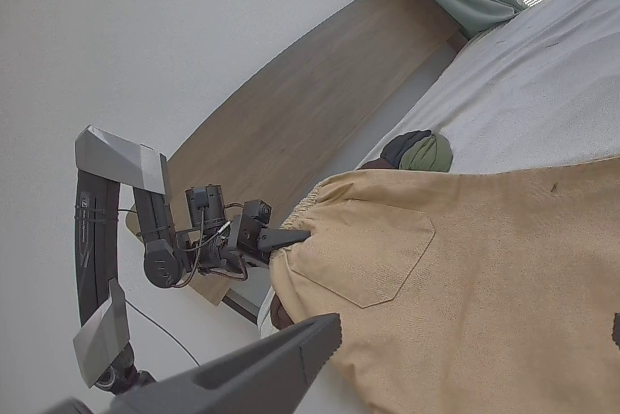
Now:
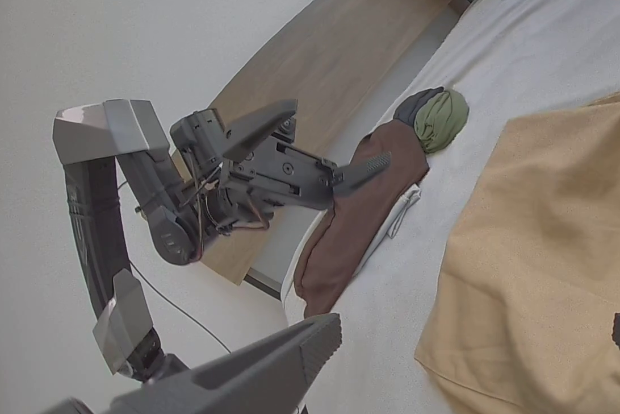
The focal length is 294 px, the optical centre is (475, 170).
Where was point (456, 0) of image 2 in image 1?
[454, 37]
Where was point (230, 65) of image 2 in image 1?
[226, 84]
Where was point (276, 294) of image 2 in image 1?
[252, 318]
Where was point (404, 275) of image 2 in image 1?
hidden
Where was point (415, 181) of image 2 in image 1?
hidden
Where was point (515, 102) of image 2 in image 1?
[496, 156]
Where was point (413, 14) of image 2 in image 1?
[410, 48]
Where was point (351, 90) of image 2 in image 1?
[344, 120]
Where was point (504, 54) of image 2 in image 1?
[492, 102]
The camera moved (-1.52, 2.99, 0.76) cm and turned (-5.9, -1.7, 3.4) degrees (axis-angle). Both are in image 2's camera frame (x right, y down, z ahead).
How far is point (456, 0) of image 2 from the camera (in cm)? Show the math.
Match in image 1: (454, 37)
Lens distortion: too large to triangulate
Depth: about 126.9 cm
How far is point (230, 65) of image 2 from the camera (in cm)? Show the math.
Match in image 1: (226, 84)
Lens distortion: too large to triangulate
Depth: about 76.3 cm
